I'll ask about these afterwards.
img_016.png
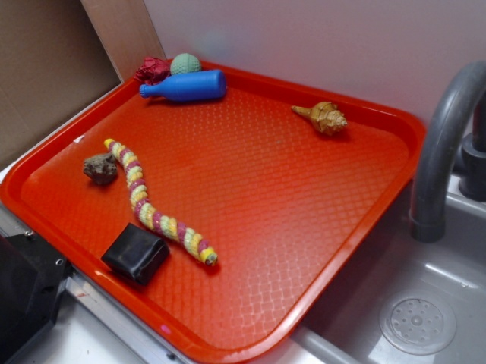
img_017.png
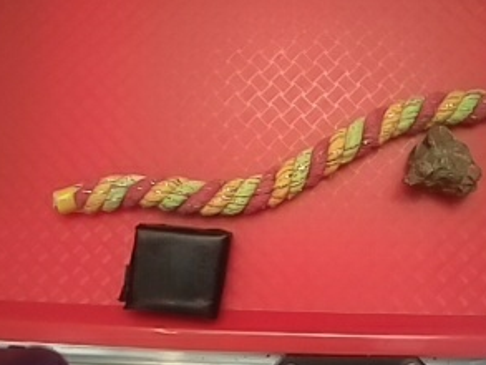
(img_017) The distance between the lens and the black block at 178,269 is 27.3 centimeters.
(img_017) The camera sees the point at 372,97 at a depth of 29.4 centimeters.
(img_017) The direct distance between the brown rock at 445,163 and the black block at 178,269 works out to 14.3 centimeters.
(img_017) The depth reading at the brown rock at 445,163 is 26.9 centimeters.
